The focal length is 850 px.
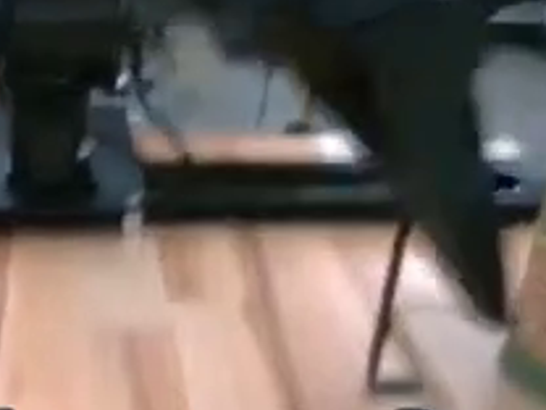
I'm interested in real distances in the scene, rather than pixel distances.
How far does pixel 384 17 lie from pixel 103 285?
37.6cm

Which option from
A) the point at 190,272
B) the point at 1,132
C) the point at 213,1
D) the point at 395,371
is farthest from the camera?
the point at 1,132

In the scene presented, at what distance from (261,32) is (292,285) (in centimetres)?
38.8

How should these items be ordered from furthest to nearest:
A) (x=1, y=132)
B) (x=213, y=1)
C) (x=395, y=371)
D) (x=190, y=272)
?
1. (x=1, y=132)
2. (x=190, y=272)
3. (x=395, y=371)
4. (x=213, y=1)

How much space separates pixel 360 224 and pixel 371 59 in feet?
1.534

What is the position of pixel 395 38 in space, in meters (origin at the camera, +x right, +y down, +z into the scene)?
(0.019, -0.027, 0.149)

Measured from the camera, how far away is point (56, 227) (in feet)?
1.812

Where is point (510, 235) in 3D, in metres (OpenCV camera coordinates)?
(0.161, 0.023, 0.625)

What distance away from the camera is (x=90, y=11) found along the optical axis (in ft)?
1.614

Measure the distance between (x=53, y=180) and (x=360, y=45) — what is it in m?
0.440

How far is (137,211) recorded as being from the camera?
55.6 cm

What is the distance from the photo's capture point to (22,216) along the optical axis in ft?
1.754

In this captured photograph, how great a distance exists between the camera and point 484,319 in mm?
189

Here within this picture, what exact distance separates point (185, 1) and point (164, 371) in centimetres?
31.2

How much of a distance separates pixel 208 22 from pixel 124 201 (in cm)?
42.7

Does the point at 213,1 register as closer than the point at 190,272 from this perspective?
Yes

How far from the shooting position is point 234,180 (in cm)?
62.7

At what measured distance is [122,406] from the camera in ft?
1.285

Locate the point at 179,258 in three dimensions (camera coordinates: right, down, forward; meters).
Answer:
(-0.060, 0.034, 0.537)

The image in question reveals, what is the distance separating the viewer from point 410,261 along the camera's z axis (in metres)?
0.566

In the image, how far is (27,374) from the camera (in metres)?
0.405

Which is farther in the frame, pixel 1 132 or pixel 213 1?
pixel 1 132

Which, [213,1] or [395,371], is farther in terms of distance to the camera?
[395,371]
